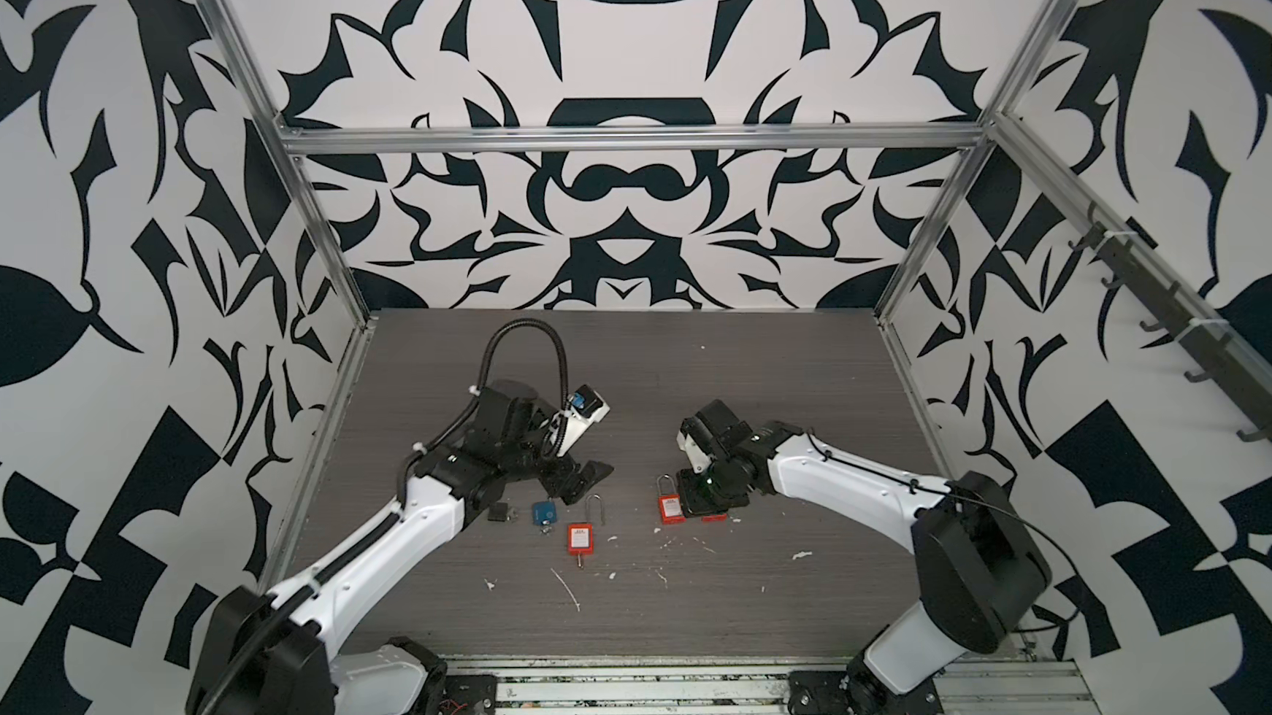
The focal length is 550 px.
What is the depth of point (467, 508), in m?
0.575
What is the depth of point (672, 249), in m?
1.177
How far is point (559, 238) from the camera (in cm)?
115.0
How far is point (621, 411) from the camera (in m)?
0.733
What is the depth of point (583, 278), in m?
1.231
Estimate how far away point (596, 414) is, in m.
0.711
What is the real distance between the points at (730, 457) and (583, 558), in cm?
33.4
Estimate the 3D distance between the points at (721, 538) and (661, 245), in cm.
59.8
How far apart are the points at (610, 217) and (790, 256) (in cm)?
41.1
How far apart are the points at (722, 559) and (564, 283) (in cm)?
66.0
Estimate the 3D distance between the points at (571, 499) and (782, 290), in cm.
78.2
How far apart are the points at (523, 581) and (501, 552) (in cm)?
6.0
